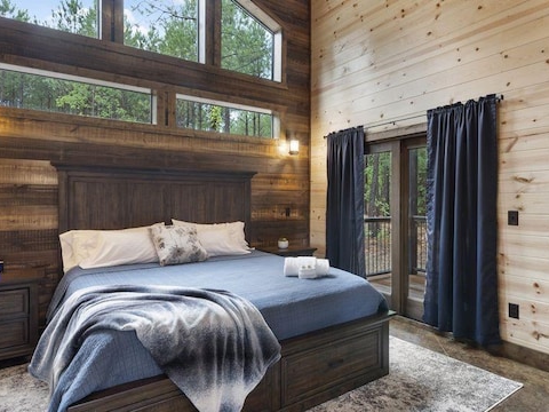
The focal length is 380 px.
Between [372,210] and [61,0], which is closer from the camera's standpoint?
[61,0]

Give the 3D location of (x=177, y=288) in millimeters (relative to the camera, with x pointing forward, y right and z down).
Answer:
(2281, -576, 497)

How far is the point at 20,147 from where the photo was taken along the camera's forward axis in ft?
11.2

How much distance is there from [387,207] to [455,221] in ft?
3.42

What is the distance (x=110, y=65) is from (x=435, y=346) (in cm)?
411

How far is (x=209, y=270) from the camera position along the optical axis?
3.15 m

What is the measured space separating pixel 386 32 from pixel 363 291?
3.00m

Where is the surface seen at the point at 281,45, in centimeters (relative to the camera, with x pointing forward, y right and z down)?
(505, 10, -215)

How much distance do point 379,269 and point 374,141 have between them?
1.61 metres

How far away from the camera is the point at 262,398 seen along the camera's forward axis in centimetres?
217

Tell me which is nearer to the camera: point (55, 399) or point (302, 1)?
point (55, 399)

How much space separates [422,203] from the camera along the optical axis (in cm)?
400

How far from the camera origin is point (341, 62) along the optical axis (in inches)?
188

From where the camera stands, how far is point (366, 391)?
254cm

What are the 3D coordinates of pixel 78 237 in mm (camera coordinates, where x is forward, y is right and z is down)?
(3477, -1768, 285)

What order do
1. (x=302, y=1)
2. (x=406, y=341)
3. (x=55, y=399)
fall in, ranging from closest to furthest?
1. (x=55, y=399)
2. (x=406, y=341)
3. (x=302, y=1)

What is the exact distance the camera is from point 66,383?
1726 mm

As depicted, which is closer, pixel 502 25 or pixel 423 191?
pixel 502 25

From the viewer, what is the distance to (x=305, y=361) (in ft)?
7.71

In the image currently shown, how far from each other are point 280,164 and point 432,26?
92.3 inches

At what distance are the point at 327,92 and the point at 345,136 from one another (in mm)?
783

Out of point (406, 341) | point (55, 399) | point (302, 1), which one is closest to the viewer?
point (55, 399)

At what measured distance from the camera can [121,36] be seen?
3.95 metres
